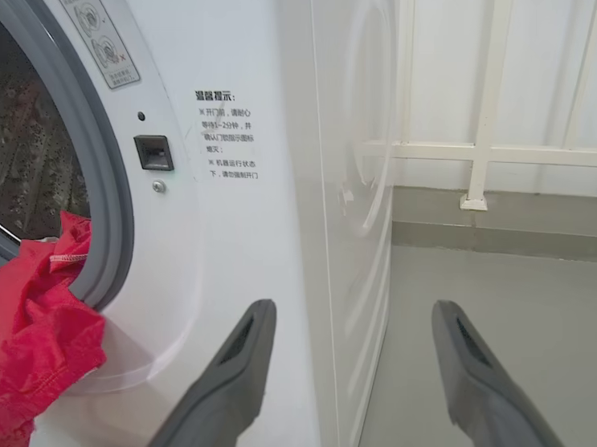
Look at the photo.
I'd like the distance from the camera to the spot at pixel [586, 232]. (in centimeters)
95.1 centimetres
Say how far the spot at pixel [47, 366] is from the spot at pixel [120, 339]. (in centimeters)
6.8 centimetres
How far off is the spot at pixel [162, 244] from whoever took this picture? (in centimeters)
30.6 centimetres
